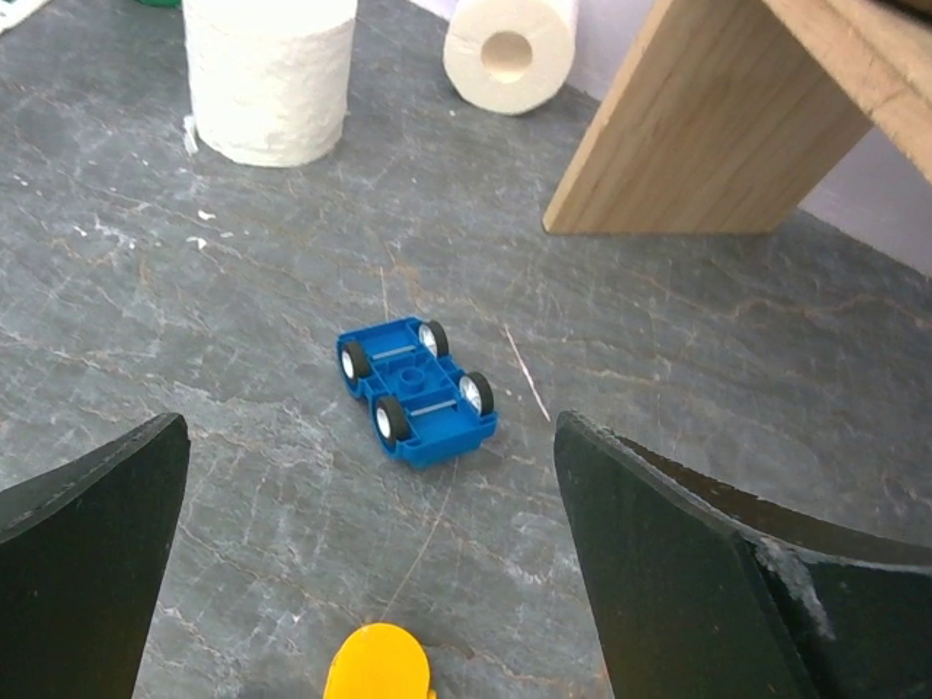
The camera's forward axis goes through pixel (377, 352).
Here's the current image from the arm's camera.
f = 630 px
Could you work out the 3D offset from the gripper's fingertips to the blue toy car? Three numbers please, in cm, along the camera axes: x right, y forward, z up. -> 2.8, 17.5, -0.8
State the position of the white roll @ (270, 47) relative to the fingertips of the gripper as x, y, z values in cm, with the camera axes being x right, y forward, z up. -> -6.3, 22.8, 20.1
